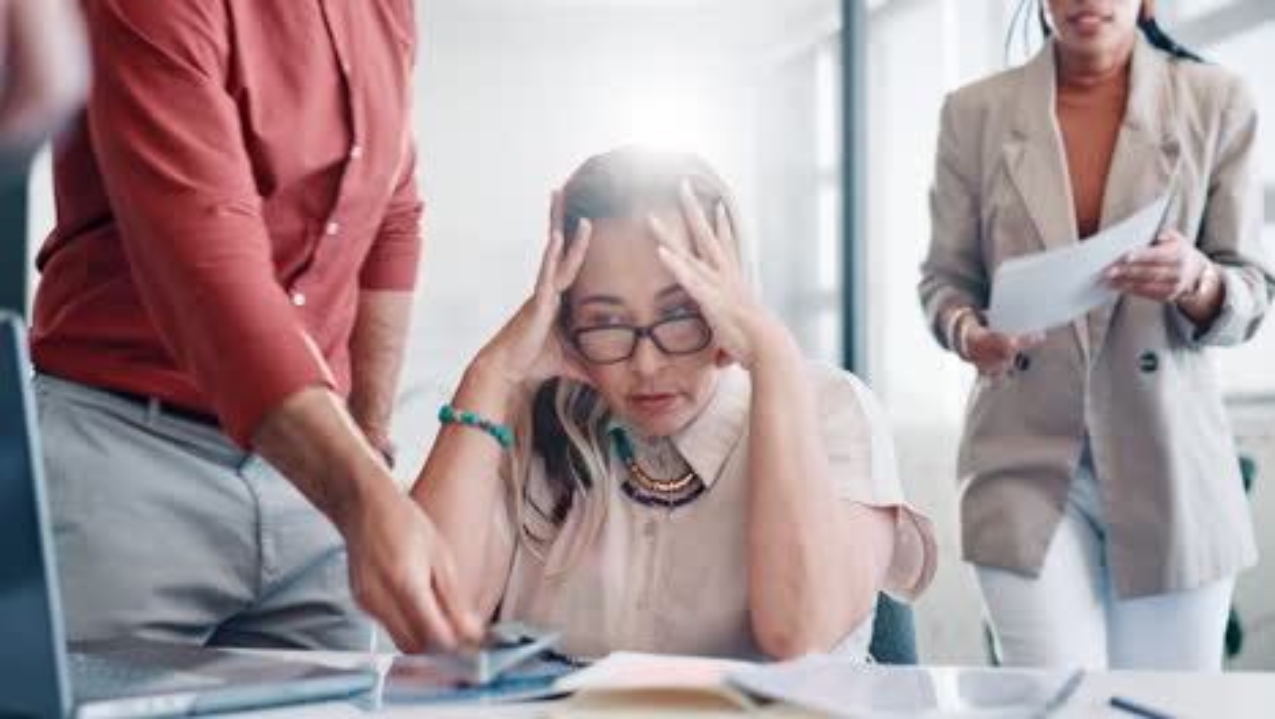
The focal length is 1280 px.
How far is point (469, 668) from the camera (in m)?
0.95
